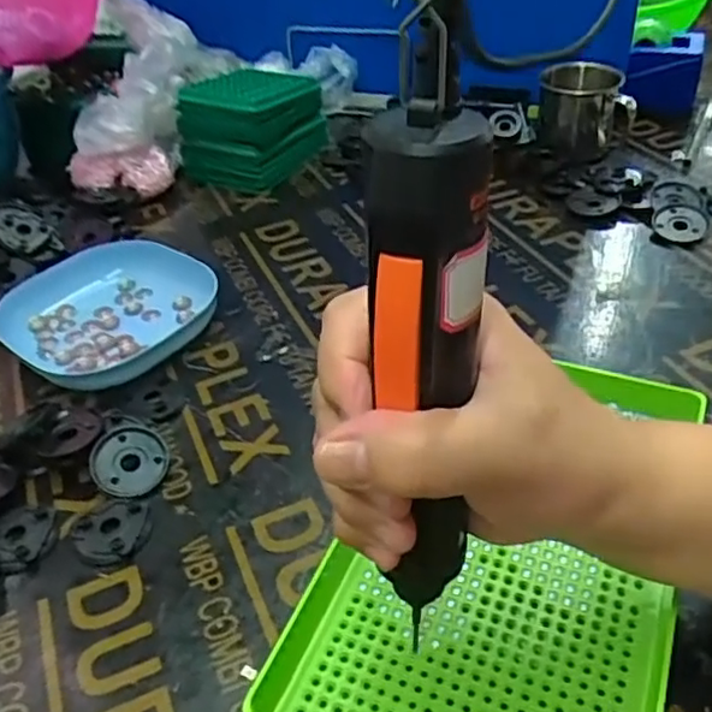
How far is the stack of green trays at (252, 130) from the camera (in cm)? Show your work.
Edges: (178, 130), (326, 130)
True size ≈ 14.5 cm
Size in pixels = 326 - 178 = 148 px
Focal length ≈ 720 px
Depth = focal length * true size / size in pixels = 720 * 14.5 / 148 = 70.5 cm
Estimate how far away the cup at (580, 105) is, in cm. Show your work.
Edges: (587, 61), (587, 161)
True size ≈ 9.5 cm
Size in pixels = 161 - 61 = 100 px
Depth = focal length * true size / size in pixels = 720 * 9.5 / 100 = 68.4 cm
